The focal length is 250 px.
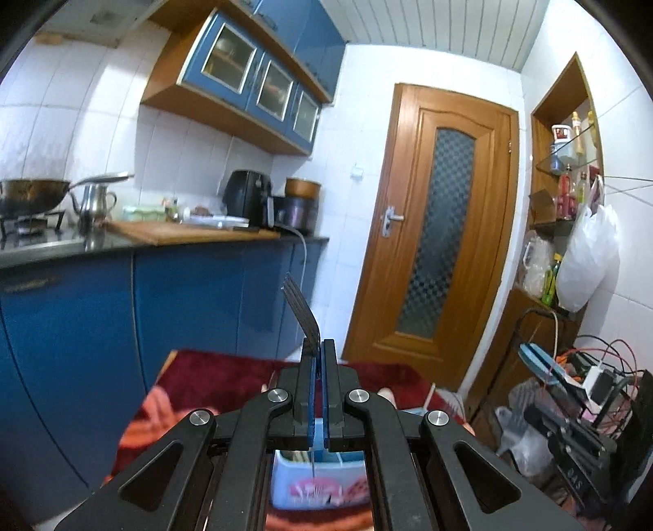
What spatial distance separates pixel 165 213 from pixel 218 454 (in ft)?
3.345

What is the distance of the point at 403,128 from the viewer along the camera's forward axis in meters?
1.250

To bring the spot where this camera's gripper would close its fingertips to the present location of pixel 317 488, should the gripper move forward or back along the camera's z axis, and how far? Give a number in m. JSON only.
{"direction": "forward", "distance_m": 0.060}

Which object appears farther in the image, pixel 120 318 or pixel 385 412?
pixel 120 318

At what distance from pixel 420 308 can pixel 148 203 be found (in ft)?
5.131

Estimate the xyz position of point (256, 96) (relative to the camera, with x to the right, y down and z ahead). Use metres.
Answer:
(-0.298, -0.845, 0.912)

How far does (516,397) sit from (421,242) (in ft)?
3.366

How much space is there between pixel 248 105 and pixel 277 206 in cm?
63.0

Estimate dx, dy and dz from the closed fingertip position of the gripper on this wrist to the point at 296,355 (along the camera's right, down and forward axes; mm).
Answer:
(-173, 498, 1592)

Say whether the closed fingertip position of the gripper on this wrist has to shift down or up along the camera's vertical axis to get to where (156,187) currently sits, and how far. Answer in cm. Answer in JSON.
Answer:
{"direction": "up", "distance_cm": 45.5}

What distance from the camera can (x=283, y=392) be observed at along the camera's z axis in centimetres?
7.8

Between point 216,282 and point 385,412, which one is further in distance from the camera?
point 216,282

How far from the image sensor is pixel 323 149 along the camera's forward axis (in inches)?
60.55

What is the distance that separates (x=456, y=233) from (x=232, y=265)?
120.5 cm

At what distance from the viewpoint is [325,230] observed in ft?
5.344

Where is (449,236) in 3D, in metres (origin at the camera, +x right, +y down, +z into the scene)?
(0.747, -0.249, 1.311)

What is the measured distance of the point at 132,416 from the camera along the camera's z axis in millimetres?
523

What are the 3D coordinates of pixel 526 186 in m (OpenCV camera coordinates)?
(1.255, -0.572, 1.077)

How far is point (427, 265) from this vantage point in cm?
137.7

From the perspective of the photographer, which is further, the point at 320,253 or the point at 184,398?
the point at 320,253

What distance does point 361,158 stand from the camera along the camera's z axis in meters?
1.459

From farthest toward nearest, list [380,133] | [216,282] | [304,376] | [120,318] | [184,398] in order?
[380,133] > [216,282] > [120,318] > [184,398] > [304,376]

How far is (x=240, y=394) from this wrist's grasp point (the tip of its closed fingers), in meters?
0.332

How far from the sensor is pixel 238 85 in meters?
0.794

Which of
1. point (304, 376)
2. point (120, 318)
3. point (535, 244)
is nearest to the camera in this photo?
point (304, 376)

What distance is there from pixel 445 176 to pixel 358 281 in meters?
0.854

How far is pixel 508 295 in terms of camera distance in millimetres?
1158
